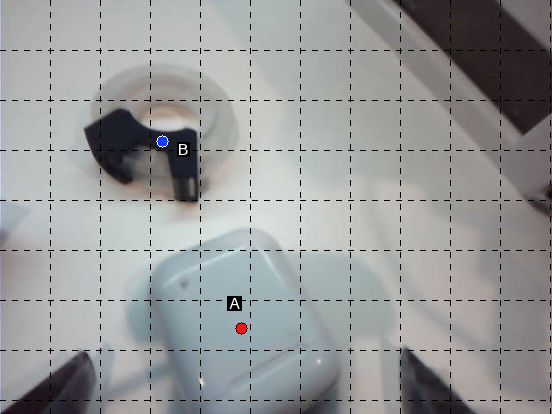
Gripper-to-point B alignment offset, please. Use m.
left by 0.032 and up by 0.035
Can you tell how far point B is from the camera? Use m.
0.131
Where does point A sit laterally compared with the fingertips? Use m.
left by 0.002
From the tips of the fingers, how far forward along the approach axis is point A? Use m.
0.011
